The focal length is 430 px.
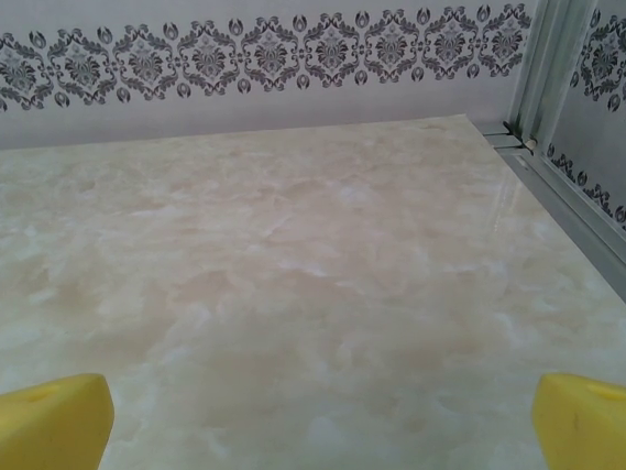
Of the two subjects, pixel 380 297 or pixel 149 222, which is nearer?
pixel 380 297

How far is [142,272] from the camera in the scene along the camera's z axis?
11.75 inches

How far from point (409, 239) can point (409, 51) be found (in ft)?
0.81

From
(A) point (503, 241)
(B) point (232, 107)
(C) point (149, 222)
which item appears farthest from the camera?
(B) point (232, 107)

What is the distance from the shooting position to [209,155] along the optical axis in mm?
426

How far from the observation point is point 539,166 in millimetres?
441

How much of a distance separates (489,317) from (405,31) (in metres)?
0.32

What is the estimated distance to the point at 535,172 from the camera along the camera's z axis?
0.43 m

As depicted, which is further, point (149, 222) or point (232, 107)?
point (232, 107)

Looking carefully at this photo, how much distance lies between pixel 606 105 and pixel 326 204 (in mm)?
265

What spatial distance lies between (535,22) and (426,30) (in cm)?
11.8

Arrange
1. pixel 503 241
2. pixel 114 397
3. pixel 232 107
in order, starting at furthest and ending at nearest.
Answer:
1. pixel 232 107
2. pixel 503 241
3. pixel 114 397

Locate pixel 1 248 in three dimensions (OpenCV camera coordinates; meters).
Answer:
(-0.235, 0.010, 0.328)

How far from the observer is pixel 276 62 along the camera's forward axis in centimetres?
45.5

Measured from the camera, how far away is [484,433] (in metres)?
0.20

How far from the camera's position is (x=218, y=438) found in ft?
0.68

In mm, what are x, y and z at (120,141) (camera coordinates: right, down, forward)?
(-218, -106, 492)

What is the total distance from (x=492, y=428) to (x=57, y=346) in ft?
0.79

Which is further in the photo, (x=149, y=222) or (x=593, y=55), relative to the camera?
(x=593, y=55)

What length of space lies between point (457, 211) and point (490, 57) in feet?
0.77

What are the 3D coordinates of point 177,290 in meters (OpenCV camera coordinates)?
(-0.088, 0.036, 0.283)

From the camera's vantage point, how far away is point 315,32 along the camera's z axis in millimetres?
439

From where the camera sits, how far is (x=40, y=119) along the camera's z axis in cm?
46.9
